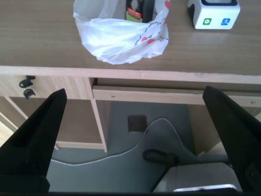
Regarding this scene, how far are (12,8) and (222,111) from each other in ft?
2.04

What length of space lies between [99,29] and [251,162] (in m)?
0.32

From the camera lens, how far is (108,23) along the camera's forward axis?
0.34 metres

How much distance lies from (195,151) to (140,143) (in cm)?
29.4

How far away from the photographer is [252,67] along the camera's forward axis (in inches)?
16.43

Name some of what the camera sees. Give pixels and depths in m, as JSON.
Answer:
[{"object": "shopping bag", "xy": [123, 32], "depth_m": 0.344}, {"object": "drawer", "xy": [182, 94], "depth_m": 0.486}]

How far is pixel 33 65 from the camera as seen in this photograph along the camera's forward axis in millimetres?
378

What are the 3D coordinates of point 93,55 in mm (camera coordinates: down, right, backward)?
(-97, -85, -406)

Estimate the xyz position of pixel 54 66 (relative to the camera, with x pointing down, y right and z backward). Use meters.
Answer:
(-0.068, -0.166, -0.380)

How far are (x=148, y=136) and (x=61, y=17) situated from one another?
761mm

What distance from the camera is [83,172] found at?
0.92 m

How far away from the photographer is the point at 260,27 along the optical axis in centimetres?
50.6

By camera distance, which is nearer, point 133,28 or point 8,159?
point 8,159

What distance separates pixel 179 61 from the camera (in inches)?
16.23

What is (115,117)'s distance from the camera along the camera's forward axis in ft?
3.58

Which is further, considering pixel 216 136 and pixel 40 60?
pixel 216 136

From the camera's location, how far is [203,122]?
3.045ft

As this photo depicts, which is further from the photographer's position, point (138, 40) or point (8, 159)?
point (138, 40)
